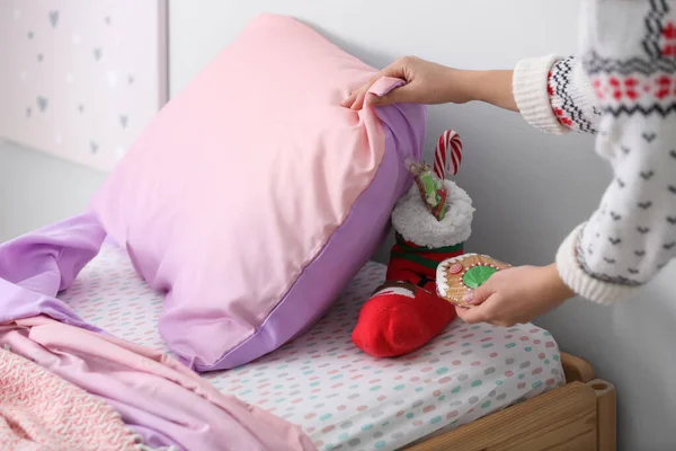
need distance the pink pillow at (258, 192) to the decorated gingerbread cookie at (464, 275)
A) 0.29 meters B) 0.49 meters
Answer:
A
In this image, is the candy cane narrower than 0.02 meters?
A) Yes B) No
Answer:
B
check: width of the pink pillow at (258, 192) < 1 meter?
A) No B) Yes
Answer:
B
Calculate the distance from the candy cane at (447, 153) to the christmas stocking at (416, 271).
A) 0.62 meters B) 0.32 meters C) 0.17 meters D) 0.09 meters
Answer:
C
What's the distance from my viewpoint to the christmas stocking?
A) 4.05 meters B) 1.87 meters
Answer:
B
